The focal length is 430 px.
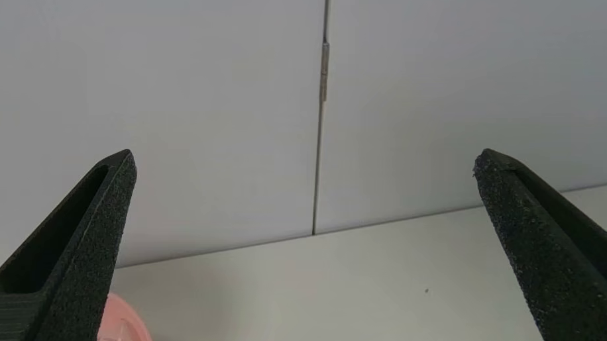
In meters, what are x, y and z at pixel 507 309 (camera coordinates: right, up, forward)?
(0.171, -0.117, 0.371)

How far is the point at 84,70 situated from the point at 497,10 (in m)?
0.279

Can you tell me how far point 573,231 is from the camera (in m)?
0.094

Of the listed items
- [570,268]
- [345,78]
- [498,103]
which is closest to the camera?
[570,268]

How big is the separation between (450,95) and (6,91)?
0.315 meters

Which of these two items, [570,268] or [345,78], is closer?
[570,268]

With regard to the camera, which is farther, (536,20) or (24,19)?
(536,20)

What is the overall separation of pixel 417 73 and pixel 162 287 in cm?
28.0

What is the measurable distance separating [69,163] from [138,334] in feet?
0.430

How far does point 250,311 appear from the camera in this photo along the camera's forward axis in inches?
14.21

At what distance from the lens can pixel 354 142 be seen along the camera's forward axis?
35.8 cm

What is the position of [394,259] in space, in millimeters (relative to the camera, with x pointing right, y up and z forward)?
(84, -83, 405)

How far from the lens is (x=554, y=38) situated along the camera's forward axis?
13.24 inches

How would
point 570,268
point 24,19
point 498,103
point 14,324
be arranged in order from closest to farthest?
point 14,324 → point 570,268 → point 24,19 → point 498,103

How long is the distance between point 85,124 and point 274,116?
5.22 inches

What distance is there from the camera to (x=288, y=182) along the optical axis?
1.213 feet

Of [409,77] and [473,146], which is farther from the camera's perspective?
[473,146]

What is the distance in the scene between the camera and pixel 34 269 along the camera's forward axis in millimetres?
78

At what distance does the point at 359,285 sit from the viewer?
0.383 metres

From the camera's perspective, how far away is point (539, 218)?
95mm

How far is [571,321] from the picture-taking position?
83mm

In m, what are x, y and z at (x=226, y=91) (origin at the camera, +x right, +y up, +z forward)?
(-0.053, 0.054, 0.293)

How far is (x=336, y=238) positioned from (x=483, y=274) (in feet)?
0.443
